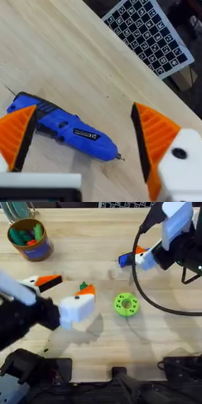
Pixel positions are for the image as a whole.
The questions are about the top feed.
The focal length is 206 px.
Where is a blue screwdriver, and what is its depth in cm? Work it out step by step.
Location: (64, 128)
Opposite edges: (61, 142), (75, 114)
Size in the image = √((75 - 61)² + (142 - 114)²) = 31 px
Physical size ≈ 5.4 cm
Distance from the camera = focal length × physical size / size in the image = 206 × 5.4 / 31 = 35.9 cm
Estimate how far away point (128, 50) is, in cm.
54.4
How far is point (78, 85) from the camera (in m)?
0.432
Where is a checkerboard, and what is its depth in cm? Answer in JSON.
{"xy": [148, 34], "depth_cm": 141.3}
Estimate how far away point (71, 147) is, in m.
0.375
